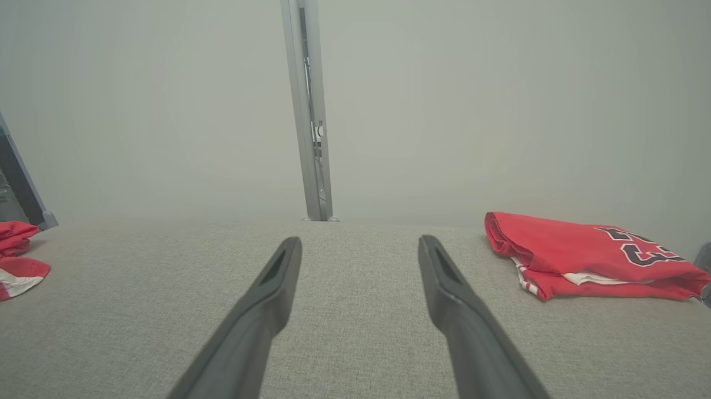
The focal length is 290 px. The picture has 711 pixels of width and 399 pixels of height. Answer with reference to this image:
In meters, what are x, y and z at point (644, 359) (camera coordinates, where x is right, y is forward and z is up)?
(0.241, 0.220, -0.133)

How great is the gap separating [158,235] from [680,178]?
1054 mm

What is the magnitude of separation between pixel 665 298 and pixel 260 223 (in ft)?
1.81

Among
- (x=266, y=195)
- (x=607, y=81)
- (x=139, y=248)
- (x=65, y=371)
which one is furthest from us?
(x=266, y=195)

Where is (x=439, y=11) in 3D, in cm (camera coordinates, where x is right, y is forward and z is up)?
(16.8, 59.8, 37.6)

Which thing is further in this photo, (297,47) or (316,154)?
(316,154)

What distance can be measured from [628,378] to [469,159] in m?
0.54

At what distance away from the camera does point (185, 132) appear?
0.77 m

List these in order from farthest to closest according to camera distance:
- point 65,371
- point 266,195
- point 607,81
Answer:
point 266,195 → point 607,81 → point 65,371

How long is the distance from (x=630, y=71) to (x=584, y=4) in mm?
163

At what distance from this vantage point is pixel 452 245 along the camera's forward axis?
0.41 m

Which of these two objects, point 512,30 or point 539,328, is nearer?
point 539,328

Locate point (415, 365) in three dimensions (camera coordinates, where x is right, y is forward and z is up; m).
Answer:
(0.047, 0.219, -0.131)

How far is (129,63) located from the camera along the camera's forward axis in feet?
2.38

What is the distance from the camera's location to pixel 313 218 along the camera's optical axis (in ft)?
2.67

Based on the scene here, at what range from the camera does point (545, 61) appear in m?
0.59

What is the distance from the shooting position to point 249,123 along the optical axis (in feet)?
2.41

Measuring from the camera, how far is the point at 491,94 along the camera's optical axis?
0.63m

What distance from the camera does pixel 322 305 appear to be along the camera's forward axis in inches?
11.18

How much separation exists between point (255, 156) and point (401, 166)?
0.38 m

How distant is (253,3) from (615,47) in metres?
0.74

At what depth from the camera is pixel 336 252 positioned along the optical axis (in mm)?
385

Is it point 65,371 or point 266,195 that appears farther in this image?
point 266,195
